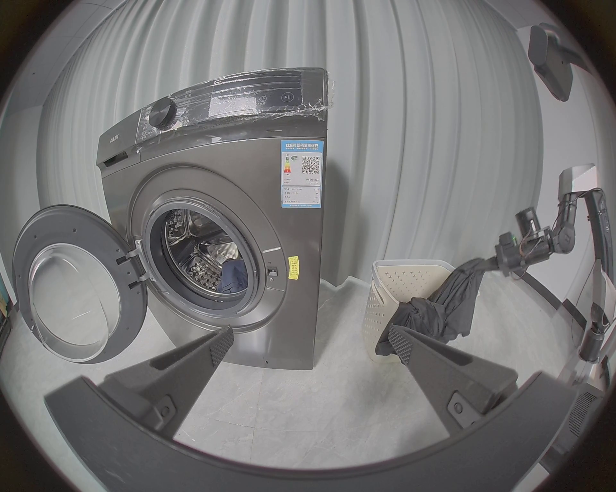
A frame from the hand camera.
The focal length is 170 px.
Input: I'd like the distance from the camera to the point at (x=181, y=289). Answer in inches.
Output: 16.4
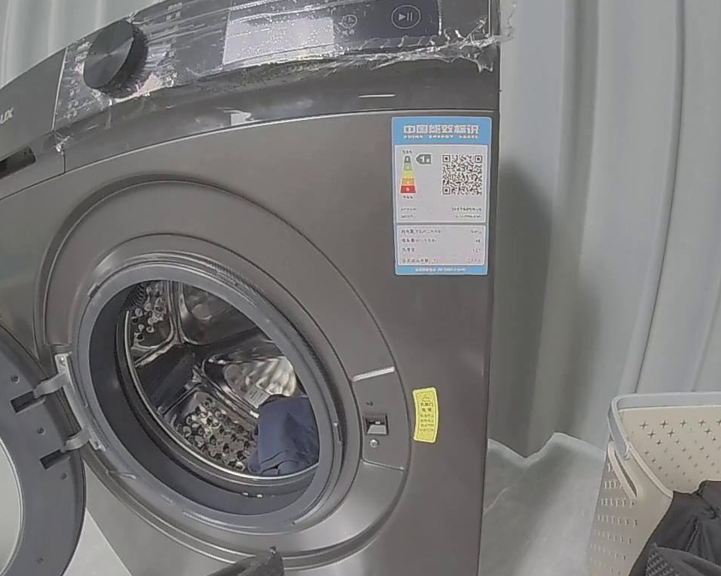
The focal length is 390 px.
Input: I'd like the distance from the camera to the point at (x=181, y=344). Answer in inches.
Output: 29.0
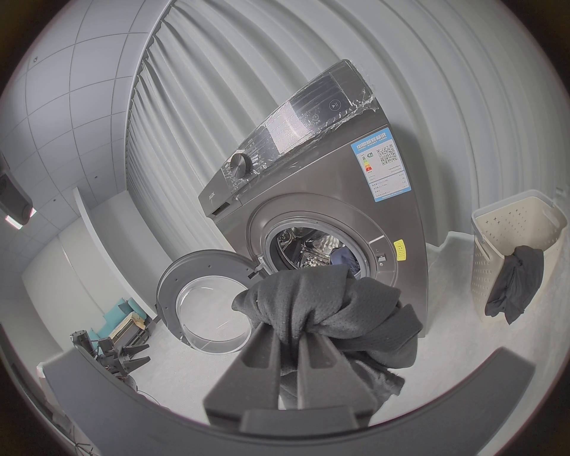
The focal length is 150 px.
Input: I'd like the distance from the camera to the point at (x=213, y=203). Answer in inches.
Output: 18.6
